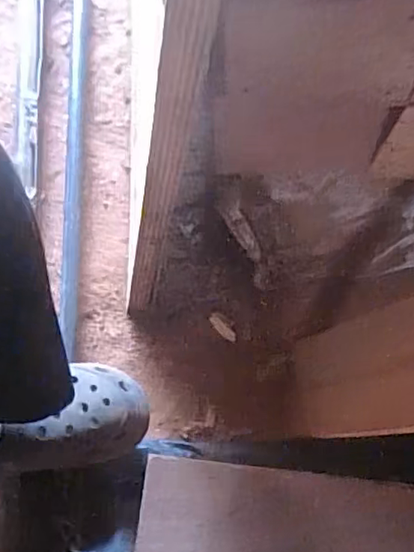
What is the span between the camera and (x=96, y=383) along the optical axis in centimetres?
55.9

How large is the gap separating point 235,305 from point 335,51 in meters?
0.30

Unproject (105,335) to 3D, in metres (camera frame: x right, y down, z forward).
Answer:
(-0.118, 0.074, 0.685)

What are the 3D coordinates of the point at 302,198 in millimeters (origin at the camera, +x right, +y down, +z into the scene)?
(106, -79, 653)

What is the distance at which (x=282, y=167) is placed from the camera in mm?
610

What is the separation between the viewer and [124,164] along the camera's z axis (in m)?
0.79

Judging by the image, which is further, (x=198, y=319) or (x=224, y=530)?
(x=198, y=319)

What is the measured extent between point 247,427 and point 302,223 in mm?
239

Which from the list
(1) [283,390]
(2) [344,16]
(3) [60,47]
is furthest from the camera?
(3) [60,47]

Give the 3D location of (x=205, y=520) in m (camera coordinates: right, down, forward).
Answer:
(-0.002, 0.226, 0.499)

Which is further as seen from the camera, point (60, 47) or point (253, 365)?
point (60, 47)

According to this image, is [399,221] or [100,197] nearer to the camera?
[399,221]

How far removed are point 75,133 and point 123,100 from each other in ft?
0.27

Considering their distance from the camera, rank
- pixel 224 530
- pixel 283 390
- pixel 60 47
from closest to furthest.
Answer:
pixel 224 530
pixel 283 390
pixel 60 47

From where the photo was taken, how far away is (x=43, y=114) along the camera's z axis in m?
0.83

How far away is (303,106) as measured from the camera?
52.2 cm

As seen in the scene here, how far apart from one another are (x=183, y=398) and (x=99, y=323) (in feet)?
0.44

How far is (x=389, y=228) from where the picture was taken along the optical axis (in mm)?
674

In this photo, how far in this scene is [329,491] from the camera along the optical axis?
0.50 metres

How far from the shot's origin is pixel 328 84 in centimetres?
49.8

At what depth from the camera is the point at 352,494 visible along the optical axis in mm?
496

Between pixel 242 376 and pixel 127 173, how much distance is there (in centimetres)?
30.3

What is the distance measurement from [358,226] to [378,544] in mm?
355
